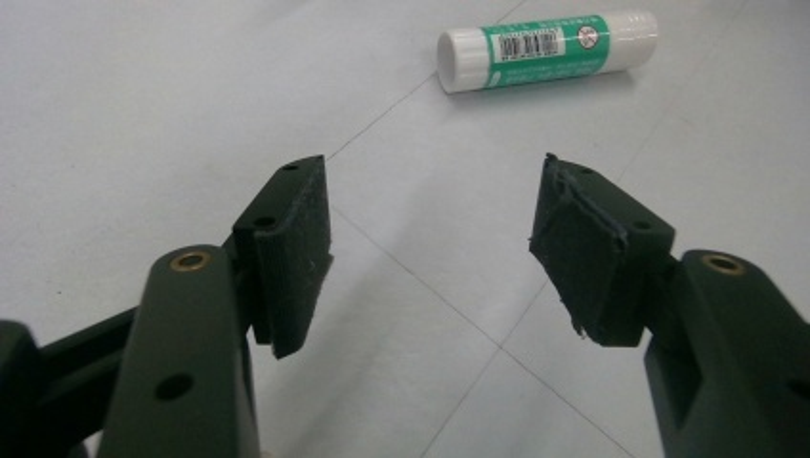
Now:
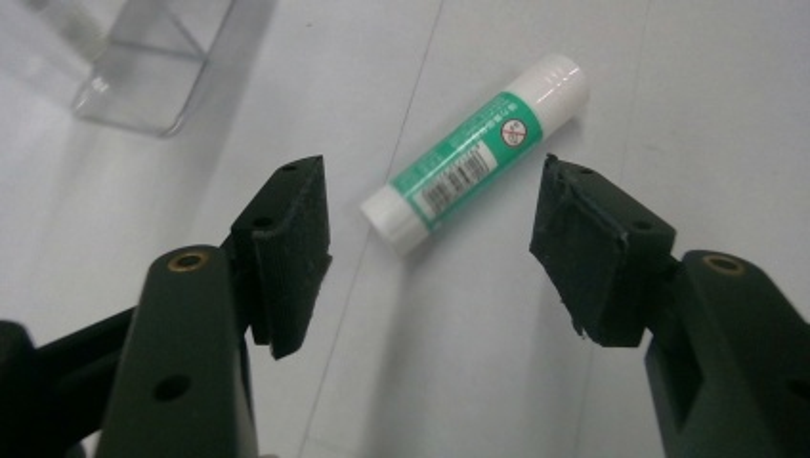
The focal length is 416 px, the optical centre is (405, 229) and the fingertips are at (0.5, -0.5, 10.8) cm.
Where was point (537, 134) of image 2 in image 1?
[604, 52]
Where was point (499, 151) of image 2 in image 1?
[571, 45]
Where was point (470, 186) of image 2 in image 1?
[538, 54]
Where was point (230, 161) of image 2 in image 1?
out of view
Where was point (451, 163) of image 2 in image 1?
[531, 30]
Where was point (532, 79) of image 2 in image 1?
[618, 15]
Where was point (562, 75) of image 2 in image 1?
[642, 21]
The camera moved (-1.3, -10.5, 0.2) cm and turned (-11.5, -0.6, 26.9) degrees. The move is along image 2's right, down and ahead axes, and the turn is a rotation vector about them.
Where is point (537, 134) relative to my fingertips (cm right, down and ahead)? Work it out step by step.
Same point in image 1: (604, 52)
Lens distortion: small
With the camera's turn undone = (604, 52) rotated by (11.5, 0.6, -26.9) degrees = (500, -143)
Shift in y = -143 − 134 = -277 px
Pixels from centre = -143 − 229 = -372 px
Depth = (focal length × move down − pixels from centre × move ahead) / shift = (416 × (-10.5) − (-372) × 0.2) / (-277) = (-4368 − (-74.4)) / (-277) = -4293.6 / (-277) = 15.5 cm
Right of the camera = (x − centre x) × depth / focal length = (537 − 405) × 15.5 / 416 = 4.9 cm
Down from the camera = (y − centre y) × depth / focal length = (134 − 229) × 15.5 / 416 = -3.5 cm
From the fingertips = (right, down, depth) − fingertips = (4.9, -3.5, 15.5) − (0.5, -0.5, 10.8) = (4.4, -3.0, 4.7) cm
If I closed now, would that point be between the fingertips? no
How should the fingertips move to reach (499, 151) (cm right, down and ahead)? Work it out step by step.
Same point in image 1: (571, 45)
Lens distortion: small
With the camera's turn undone = (571, 45) rotated by (11.5, 0.6, -26.9) degrees = (462, -132)
Shift in y = -132 − 151 = -283 px
Pixels from centre = -132 − 229 = -361 px
Depth = (focal length × move down − pixels from centre × move ahead) / shift = (416 × (-10.5) − (-361) × 0.2) / (-283) = (-4368 − (-72.2)) / (-283) = -4295.8 / (-283) = 15.2 cm
Right of the camera = (x − centre x) × depth / focal length = (499 − 405) × 15.2 / 416 = 3.4 cm
Down from the camera = (y − centre y) × depth / focal length = (151 − 229) × 15.2 / 416 = -2.8 cm
From the fingertips = (right, down, depth) − fingertips = (3.4, -2.8, 15.2) − (0.5, -0.5, 10.8) = (2.9, -2.3, 4.4) cm
If I closed now, would that point be between the fingertips? no
